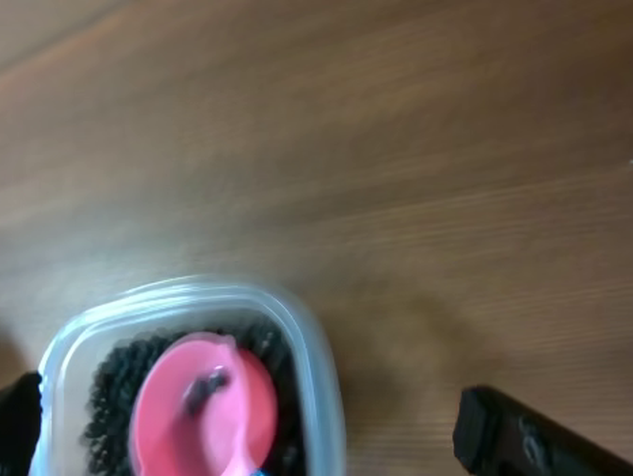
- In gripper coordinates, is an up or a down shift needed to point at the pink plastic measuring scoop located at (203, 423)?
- It's down in the gripper's frame.
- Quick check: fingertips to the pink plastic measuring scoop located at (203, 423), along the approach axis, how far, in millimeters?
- About 92 millimeters along the axis.
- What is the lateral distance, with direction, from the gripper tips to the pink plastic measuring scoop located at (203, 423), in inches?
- About 1.0 inches left, I think.
